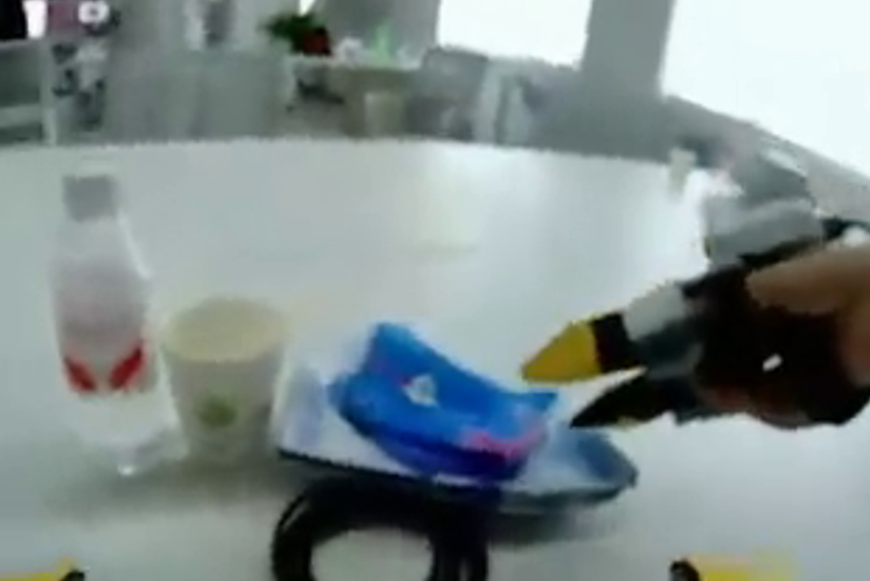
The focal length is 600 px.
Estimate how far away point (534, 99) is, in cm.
298.8
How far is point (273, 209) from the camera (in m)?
0.769
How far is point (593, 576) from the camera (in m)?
0.295
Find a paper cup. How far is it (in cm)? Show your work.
Location: (225, 343)
Endpoints: (224, 298), (224, 458)
Span in the image = 458 - 298 = 160 px
Physical span ≈ 9.5 cm
Depth = focal length * physical span / span in the image = 600 * 9.5 / 160 = 35.6 cm
